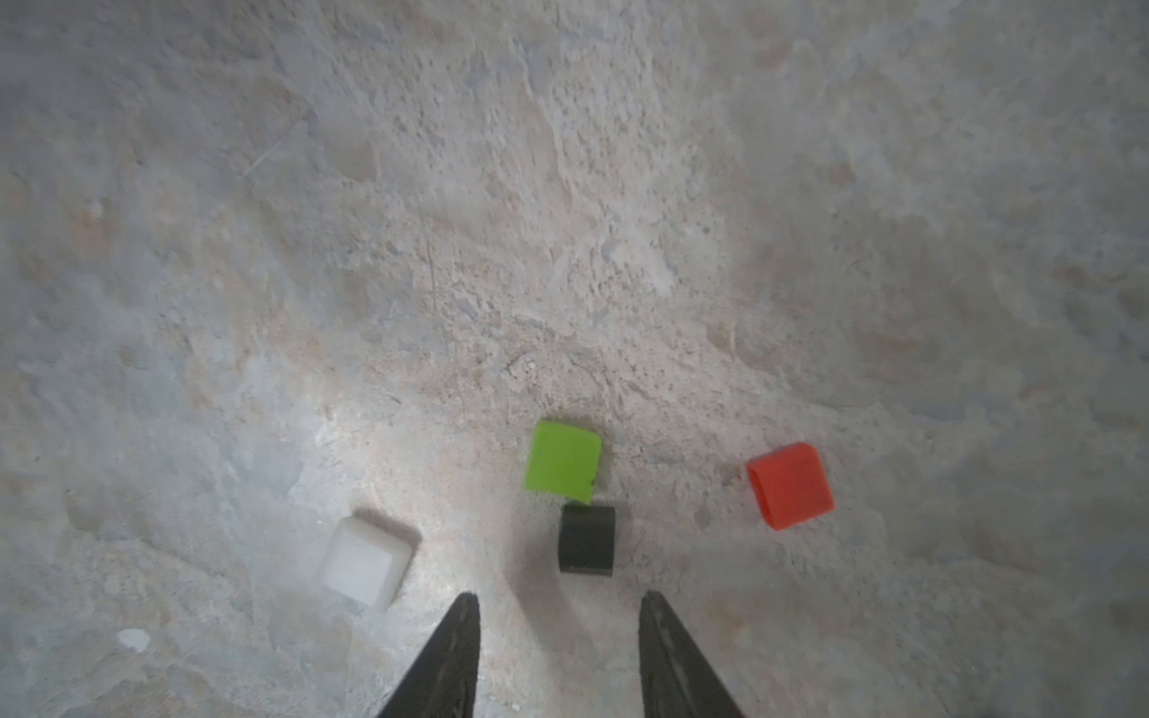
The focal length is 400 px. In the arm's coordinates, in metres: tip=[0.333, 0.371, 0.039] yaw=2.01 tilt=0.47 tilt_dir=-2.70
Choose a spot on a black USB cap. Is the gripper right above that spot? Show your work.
Black USB cap: at (586, 538)
Going straight down, the gripper lands at: (560, 572)
Gap right in the picture ≈ 0.007 m
Gap up in the picture ≈ 0.012 m
Picture right, in the arm's axes = (cos(yaw), sin(yaw)) = (cos(2.01), sin(2.01)) = (-0.425, 0.905)
Picture up, in the arm's axes = (-sin(yaw), cos(yaw)) = (-0.905, -0.425)
Move = gap right × picture right + gap up × picture up = 0.007 × (-0.425, 0.905) + 0.012 × (-0.905, -0.425) = (-0.014, 0.001) m
Target = tip + move = (0.333, 0.371) + (-0.014, 0.001) = (0.319, 0.372) m
Distance to move = √((-0.014)² + 0.001²) = 0.014 m
Lined up (within 0.02 m)? 0.014 < 0.02, so yes
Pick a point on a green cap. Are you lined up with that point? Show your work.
Green cap: at (564, 462)
Going straight down, the gripper lands at: (560, 572)
Gap right in the picture ≈ 0.001 m
Gap up in the picture ≈ 0.030 m
Picture right, in the arm's axes = (cos(yaw), sin(yaw)) = (cos(2.01), sin(2.01)) = (-0.425, 0.905)
Picture up, in the arm's axes = (-sin(yaw), cos(yaw)) = (-0.905, -0.425)
Move = gap right × picture right + gap up × picture up = 0.001 × (-0.425, 0.905) + 0.030 × (-0.905, -0.425) = (-0.028, -0.012) m
Target = tip + move = (0.333, 0.371) + (-0.028, -0.012) = (0.305, 0.359) m
Distance to move = √((-0.028)² + (-0.012)²) = 0.030 m
Lined up (within 0.02 m)? 0.030 ≥ 0.02, so no
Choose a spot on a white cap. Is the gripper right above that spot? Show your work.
White cap: at (366, 569)
Going straight down, the gripper lands at: (560, 572)
Gap right in the picture ≈ -0.054 m
Gap up in the picture ≈ 0.001 m
Picture right, in the arm's axes = (cos(yaw), sin(yaw)) = (cos(2.01), sin(2.01)) = (-0.425, 0.905)
Picture up, in the arm's axes = (-sin(yaw), cos(yaw)) = (-0.905, -0.425)
Move = gap right × picture right + gap up × picture up = -0.054 × (-0.425, 0.905) + 0.001 × (-0.905, -0.425) = (0.022, -0.049) m
Target = tip + move = (0.333, 0.371) + (0.022, -0.049) = (0.355, 0.322) m
Distance to move = √(0.022² + (-0.049)²) = 0.054 m
Lined up (within 0.02 m)? 0.054 ≥ 0.02, so no
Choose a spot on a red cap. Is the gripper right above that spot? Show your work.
Red cap: at (789, 484)
Going straight down, the gripper lands at: (560, 572)
Gap right in the picture ≈ 0.060 m
Gap up in the picture ≈ 0.026 m
Picture right, in the arm's axes = (cos(yaw), sin(yaw)) = (cos(2.01), sin(2.01)) = (-0.425, 0.905)
Picture up, in the arm's axes = (-sin(yaw), cos(yaw)) = (-0.905, -0.425)
Move = gap right × picture right + gap up × picture up = 0.060 × (-0.425, 0.905) + 0.026 × (-0.905, -0.425) = (-0.049, 0.043) m
Target = tip + move = (0.333, 0.371) + (-0.049, 0.043) = (0.284, 0.414) m
Distance to move = √((-0.049)² + 0.043²) = 0.065 m
Lined up (within 0.02 m)? 0.065 ≥ 0.02, so no
